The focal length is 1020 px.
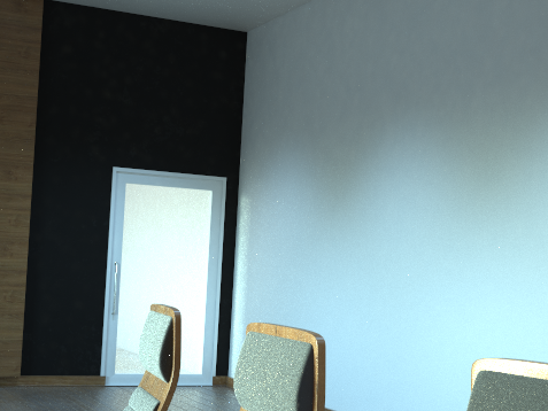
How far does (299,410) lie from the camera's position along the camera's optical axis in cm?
208

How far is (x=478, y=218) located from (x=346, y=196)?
1915 mm

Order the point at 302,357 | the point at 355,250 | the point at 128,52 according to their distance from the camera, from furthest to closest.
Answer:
the point at 128,52, the point at 355,250, the point at 302,357

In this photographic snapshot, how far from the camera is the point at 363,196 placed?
26.9ft

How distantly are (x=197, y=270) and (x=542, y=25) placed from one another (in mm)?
5212

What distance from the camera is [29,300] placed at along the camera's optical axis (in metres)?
9.79

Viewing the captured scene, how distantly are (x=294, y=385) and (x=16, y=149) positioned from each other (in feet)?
26.4

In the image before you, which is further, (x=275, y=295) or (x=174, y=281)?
(x=174, y=281)

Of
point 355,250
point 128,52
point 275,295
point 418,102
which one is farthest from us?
point 128,52

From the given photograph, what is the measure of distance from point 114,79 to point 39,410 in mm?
3501

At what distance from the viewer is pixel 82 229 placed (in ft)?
32.9

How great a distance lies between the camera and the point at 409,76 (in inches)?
302

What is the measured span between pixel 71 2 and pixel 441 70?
4.31m

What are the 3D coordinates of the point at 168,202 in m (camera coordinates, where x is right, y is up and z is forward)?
(-1.07, 0.03, 10.41)

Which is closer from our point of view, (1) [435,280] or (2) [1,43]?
(1) [435,280]

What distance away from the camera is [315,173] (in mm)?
9043

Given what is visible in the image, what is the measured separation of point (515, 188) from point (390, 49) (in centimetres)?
205

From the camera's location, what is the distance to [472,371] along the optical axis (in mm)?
1718

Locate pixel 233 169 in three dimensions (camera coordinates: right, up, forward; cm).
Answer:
(-42, 38, 1068)

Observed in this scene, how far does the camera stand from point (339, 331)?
839 centimetres

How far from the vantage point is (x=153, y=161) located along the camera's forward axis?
1033 centimetres

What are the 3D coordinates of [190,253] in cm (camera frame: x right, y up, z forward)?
(-86, -49, 1048)

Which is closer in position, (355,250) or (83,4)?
(355,250)
